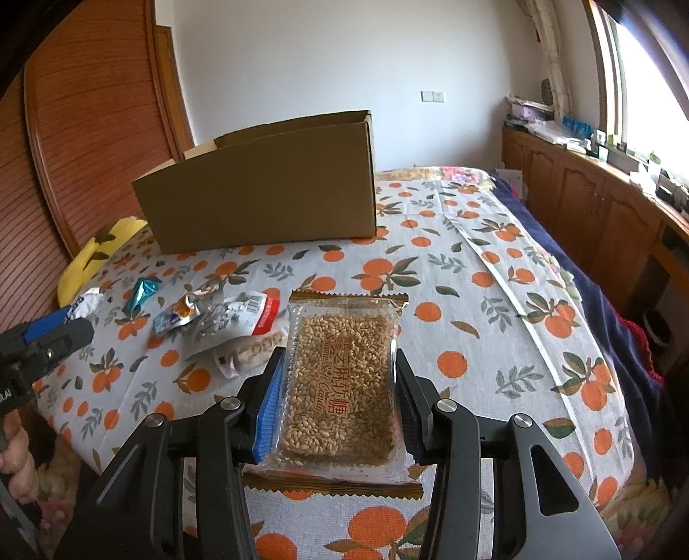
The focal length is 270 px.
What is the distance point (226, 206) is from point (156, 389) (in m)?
0.199

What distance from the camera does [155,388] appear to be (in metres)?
0.159

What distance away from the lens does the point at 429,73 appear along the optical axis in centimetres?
137.9

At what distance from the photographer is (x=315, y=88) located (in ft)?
5.075

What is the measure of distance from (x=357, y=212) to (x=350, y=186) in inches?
1.14

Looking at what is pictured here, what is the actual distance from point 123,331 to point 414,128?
207.9cm

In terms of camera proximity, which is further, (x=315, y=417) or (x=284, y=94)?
(x=284, y=94)

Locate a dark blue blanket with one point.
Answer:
(603,310)

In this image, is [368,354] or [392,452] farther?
[368,354]

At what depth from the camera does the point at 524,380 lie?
0.130 m

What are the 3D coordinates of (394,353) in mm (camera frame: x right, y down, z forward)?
(24, 28, 106)

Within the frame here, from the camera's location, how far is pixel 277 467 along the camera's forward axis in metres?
0.074

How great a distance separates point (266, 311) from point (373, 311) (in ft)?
0.329

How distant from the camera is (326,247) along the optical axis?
0.906 ft

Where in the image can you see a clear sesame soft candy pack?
[340, 384]

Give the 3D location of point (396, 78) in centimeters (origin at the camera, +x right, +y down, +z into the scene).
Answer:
(42.5, -148.4, 144.6)

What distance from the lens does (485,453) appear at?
0.058m

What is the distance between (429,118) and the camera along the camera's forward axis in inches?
63.49

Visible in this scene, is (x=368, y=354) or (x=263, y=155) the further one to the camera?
(x=263, y=155)
